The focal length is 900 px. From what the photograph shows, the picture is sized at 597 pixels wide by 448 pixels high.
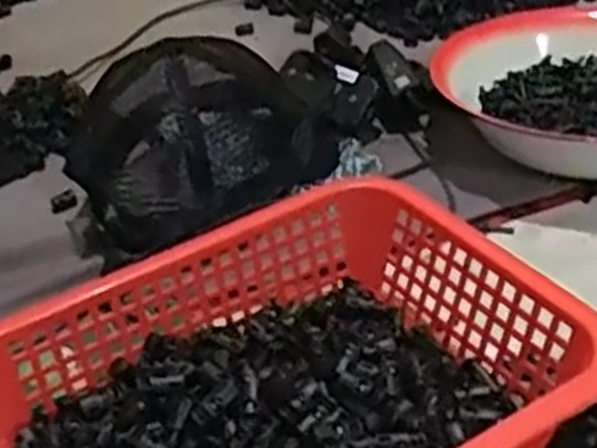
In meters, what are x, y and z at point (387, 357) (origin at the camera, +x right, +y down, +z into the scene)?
(0.051, 0.076, 0.522)

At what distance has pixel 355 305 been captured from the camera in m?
0.57

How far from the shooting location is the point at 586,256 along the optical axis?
63.6cm

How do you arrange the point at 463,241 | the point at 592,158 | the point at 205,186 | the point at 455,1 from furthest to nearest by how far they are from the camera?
the point at 455,1
the point at 592,158
the point at 205,186
the point at 463,241

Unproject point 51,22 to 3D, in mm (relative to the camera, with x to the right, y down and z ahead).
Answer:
(-274, -224, 977)

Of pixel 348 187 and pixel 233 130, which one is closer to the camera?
pixel 348 187

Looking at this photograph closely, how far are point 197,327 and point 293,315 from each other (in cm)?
5.9

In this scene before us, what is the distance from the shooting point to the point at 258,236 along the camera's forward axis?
21.66 inches

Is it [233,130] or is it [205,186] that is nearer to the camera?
[205,186]

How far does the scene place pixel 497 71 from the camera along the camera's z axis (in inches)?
31.72

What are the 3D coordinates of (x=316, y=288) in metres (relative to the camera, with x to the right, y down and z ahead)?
(0.012, 0.042, 0.586)

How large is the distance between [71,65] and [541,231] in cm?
48.9

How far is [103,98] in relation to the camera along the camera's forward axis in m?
0.64

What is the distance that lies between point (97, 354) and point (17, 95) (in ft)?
1.20

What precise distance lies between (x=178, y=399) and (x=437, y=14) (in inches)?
23.33

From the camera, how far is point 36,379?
499mm

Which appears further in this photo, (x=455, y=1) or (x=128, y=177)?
(x=455, y=1)

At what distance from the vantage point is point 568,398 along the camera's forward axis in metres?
0.42

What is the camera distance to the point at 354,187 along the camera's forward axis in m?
0.56

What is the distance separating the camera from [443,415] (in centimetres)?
48.7

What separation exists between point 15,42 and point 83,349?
1.804 ft

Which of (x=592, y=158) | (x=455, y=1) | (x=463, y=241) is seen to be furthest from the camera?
(x=455, y=1)

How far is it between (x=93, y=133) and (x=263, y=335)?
232 millimetres
